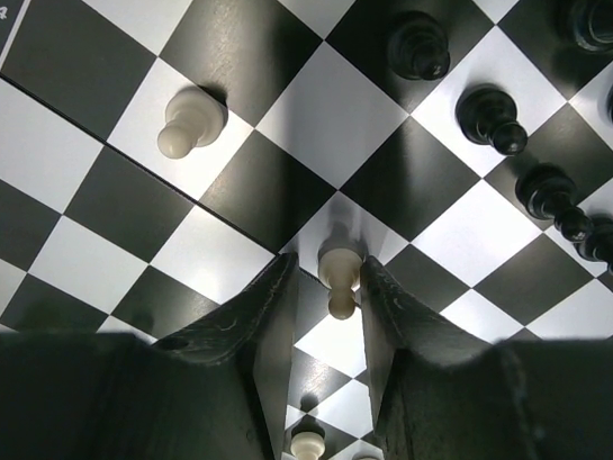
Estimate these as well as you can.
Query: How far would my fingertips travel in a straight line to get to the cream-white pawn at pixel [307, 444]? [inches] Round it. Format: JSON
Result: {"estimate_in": 4}
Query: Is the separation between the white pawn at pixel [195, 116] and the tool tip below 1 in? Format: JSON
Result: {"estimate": false}
